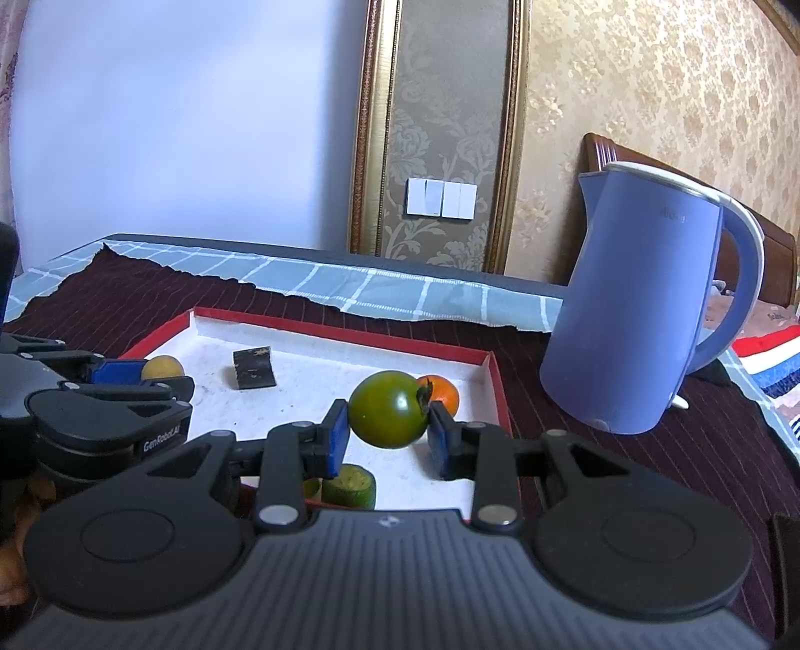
what is distance between the green tomato at column 389, row 415 and the blue electric kettle at column 635, row 305
~24.2 cm
In the real world, how wide is the green tomato at column 389, row 415?
~2.9 cm
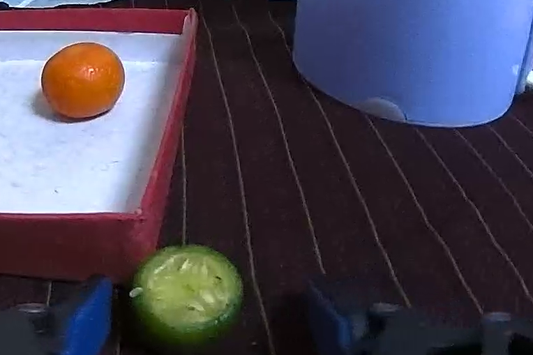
In the real world, how wide is the cut green fruit at column 186, row 309?
~3.2 cm
